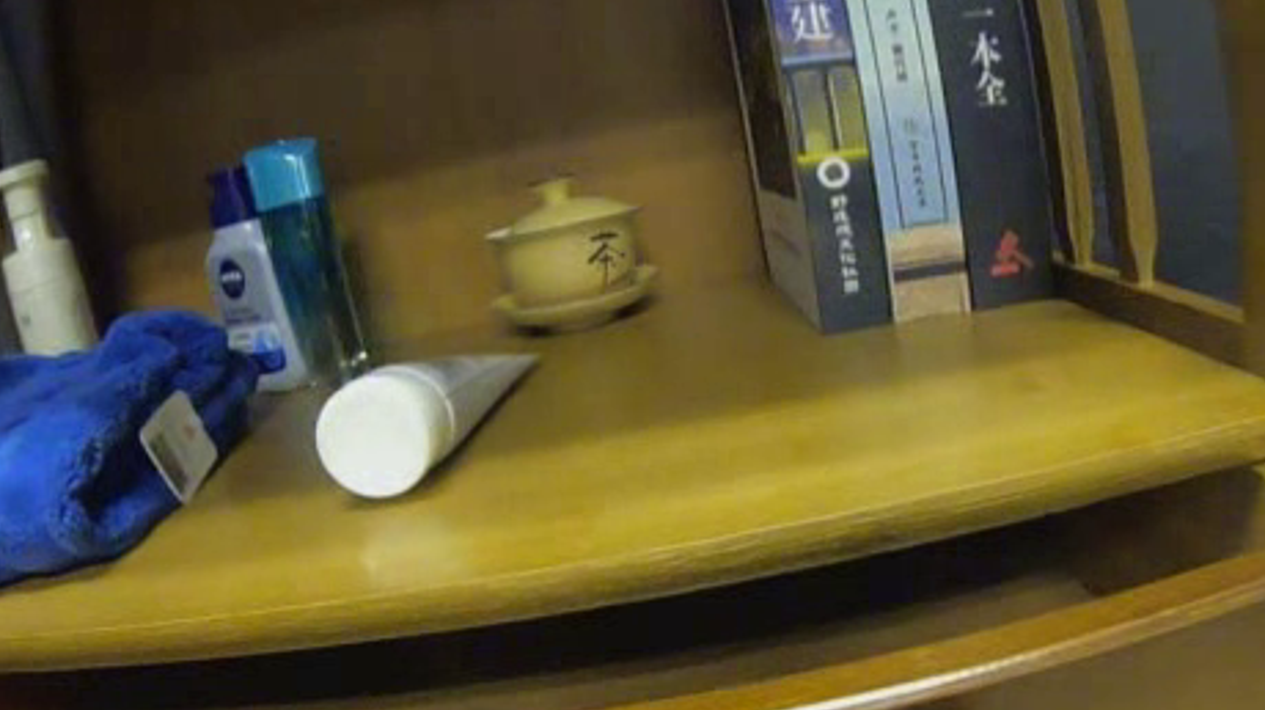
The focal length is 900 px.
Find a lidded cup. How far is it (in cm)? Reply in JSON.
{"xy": [570, 249], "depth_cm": 43.9}
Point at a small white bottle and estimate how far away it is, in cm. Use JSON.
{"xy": [39, 262], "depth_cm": 37.8}
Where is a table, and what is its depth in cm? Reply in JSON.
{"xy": [765, 474], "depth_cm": 23.8}
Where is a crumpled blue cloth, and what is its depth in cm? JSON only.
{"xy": [23, 460], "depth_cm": 22.2}
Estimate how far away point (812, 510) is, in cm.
21.3
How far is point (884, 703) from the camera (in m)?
0.132
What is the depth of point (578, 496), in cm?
24.5
